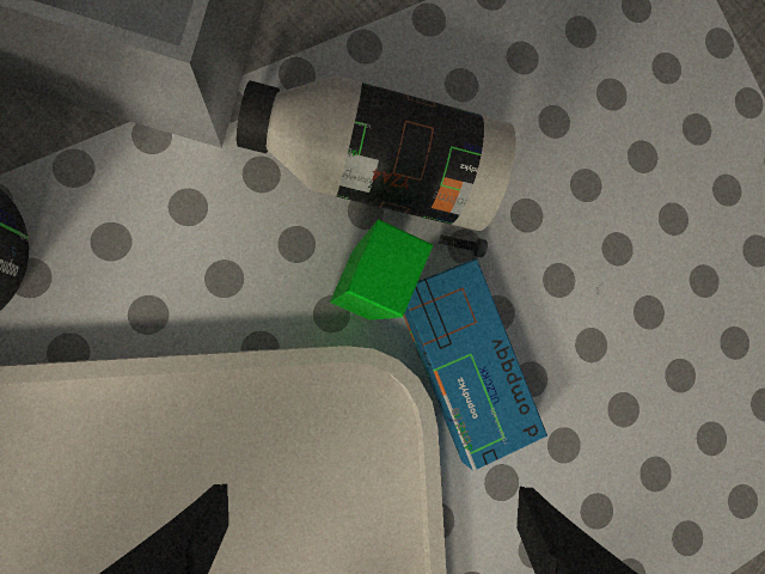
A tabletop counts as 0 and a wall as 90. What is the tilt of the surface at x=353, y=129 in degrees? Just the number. 9
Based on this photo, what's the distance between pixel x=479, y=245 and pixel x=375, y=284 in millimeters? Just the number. 105
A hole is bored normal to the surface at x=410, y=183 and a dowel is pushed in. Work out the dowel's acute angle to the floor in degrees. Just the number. 46
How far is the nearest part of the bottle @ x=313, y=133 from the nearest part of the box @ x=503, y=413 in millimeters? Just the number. 13
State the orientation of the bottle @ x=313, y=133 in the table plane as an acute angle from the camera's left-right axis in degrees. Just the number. 12
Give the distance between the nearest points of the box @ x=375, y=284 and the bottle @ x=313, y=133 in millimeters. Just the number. 19
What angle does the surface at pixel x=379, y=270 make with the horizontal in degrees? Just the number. 0
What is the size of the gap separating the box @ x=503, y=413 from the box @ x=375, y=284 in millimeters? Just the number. 5
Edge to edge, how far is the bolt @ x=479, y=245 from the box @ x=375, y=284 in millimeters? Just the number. 27
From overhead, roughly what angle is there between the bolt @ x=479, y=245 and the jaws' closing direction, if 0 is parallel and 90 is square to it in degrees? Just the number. 10
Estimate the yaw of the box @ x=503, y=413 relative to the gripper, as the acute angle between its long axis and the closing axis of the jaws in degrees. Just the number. 67
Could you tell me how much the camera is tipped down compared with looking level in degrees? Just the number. 80
